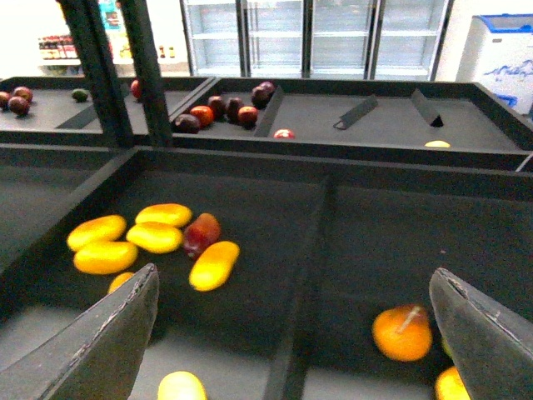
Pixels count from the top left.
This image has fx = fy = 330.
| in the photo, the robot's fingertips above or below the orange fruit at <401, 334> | above |
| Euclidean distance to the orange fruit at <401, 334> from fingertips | 42.7 centimeters |
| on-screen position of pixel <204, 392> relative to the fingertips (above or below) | below |
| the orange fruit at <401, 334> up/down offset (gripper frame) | 31.4 centimeters down |
